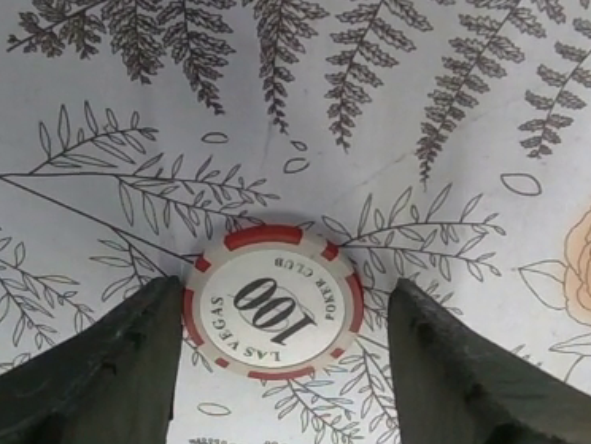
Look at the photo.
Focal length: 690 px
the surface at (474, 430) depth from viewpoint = 2.9 inches.
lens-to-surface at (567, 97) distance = 5.2 inches.
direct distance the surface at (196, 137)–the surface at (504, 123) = 2.4 inches.
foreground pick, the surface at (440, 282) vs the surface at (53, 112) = The surface at (53, 112).
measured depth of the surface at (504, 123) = 5.3 inches.
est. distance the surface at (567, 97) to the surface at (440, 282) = 1.9 inches.
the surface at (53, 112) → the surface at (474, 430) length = 3.8 inches.
